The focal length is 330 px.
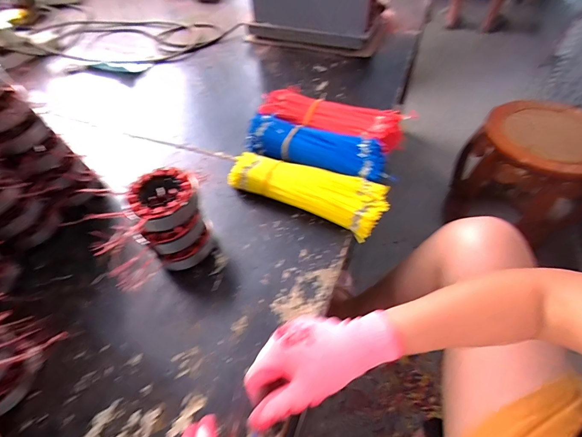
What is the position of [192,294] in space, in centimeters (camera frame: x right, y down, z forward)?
(-13.3, 10.3, 45.1)

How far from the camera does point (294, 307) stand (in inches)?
16.84

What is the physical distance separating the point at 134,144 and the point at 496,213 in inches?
45.21

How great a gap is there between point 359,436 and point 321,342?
2.157ft

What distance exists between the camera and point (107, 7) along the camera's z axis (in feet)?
3.516

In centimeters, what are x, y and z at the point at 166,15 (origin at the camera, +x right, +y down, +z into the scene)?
(-39.2, -63.9, 104.9)

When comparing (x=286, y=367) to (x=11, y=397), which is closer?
(x=286, y=367)

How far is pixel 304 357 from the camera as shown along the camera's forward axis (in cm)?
30.6

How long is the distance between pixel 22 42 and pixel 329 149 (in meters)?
0.877

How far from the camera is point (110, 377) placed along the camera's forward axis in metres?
0.391

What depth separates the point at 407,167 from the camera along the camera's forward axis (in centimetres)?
114.7

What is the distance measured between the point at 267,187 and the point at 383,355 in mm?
299

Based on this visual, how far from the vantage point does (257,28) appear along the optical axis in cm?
87.4

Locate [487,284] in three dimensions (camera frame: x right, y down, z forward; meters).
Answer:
(0.200, 0.067, 0.338)

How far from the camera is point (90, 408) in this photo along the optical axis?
0.372 m

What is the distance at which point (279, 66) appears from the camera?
804mm

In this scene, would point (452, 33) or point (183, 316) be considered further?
point (452, 33)

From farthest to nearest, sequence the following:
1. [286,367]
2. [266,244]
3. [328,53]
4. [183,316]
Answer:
[328,53]
[266,244]
[183,316]
[286,367]

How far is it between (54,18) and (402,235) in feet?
4.292

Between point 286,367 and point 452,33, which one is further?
point 452,33

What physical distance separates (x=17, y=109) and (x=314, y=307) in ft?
1.523

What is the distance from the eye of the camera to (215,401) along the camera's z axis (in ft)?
1.201

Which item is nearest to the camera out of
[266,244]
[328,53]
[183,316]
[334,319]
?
[334,319]
